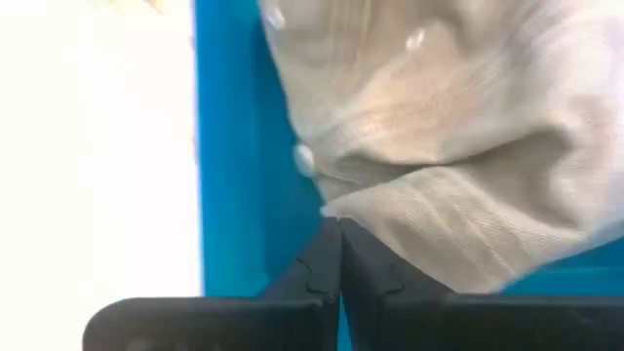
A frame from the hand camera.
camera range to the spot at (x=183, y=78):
7.4 in.
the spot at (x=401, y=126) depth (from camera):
4.9 in.
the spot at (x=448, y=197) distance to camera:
4.2 in.
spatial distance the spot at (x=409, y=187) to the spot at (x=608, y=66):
2.6 in.
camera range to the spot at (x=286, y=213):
7.0 in.
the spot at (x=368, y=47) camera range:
5.3 in.
